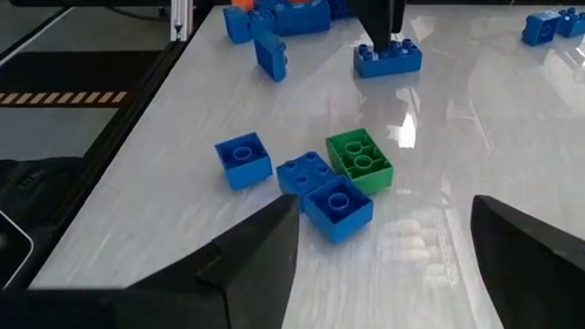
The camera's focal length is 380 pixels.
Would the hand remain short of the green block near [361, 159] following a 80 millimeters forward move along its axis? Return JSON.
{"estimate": true}
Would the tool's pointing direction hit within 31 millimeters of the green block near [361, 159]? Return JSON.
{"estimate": false}
